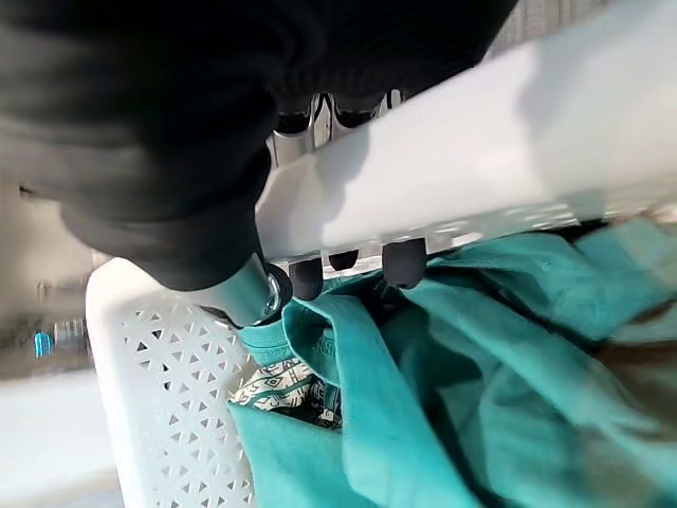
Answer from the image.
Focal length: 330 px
Point [664, 478] — depth? [m] A rough figure will do. Reply in plain English. From where the picture was taken, point [664, 478] is about 0.09 meters away.
does point [436, 231] exceed 0.2 meters in distance from the camera
Answer yes or no. no
how far between point [140, 243] and point [465, 144]
[m] A rough figure will do. Reply in plain English. The straight-line distance between point [140, 243] and point [465, 144] is 0.06 meters.
